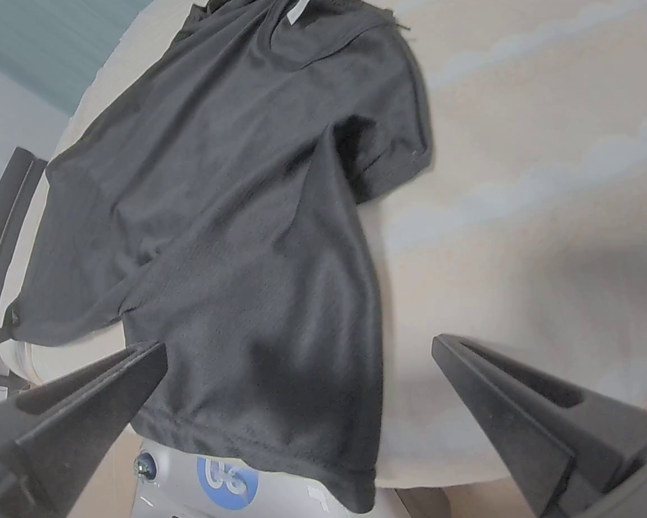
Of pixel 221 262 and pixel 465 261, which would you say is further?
pixel 221 262

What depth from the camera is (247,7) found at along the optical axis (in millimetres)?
214

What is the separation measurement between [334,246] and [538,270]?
76 millimetres

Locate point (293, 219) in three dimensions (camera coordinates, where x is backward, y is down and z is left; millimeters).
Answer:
(-131, -18, 14)

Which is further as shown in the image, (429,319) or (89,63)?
(89,63)

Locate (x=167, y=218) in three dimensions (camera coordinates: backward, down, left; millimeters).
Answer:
(-182, -25, 108)

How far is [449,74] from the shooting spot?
0.401 feet

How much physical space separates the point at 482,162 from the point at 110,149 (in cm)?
38.6

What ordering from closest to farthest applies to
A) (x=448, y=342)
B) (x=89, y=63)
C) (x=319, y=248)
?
1. (x=448, y=342)
2. (x=319, y=248)
3. (x=89, y=63)

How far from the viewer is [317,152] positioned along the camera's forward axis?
0.428 ft

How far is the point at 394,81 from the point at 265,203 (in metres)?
0.091

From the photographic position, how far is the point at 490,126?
0.353 feet

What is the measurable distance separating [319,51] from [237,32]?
12.1 cm

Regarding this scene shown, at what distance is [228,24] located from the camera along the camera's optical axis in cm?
23.2

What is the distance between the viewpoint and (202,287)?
5.60 inches

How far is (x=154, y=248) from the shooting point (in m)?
0.178

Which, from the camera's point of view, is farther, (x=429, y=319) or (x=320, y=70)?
(x=320, y=70)

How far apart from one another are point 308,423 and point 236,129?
0.175 metres

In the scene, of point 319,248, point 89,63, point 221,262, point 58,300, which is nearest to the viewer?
point 319,248

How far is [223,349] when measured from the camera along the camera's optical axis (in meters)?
0.126

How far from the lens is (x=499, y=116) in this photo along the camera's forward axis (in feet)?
0.350

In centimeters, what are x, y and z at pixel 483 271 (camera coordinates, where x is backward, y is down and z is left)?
(-9.8, 0.6, -5.6)

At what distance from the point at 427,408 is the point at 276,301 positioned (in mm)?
70
